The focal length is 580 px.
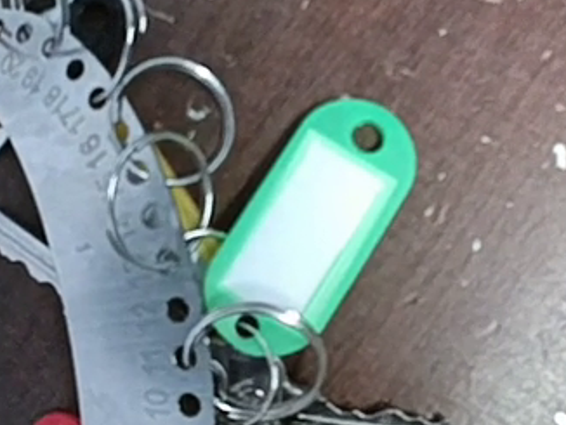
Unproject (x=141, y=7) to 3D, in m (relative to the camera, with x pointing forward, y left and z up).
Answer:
(0.109, 0.028, 0.041)

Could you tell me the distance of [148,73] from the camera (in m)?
0.110

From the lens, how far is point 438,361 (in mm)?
100

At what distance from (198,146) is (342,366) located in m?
0.048

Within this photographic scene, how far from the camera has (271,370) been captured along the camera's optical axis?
98mm

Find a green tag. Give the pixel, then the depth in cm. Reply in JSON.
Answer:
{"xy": [313, 209], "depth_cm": 9.9}

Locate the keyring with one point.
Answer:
[105,280]

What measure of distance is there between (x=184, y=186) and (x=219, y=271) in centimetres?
1.8

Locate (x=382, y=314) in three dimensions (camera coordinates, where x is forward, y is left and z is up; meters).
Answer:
(0.102, -0.018, -0.018)

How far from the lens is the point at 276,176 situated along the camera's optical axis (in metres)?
0.101

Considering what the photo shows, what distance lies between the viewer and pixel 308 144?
101 millimetres

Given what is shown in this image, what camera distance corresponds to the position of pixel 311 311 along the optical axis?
0.097 metres

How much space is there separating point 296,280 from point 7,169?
0.064 meters

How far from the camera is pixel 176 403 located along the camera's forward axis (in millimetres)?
95

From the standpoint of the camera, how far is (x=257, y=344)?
98mm
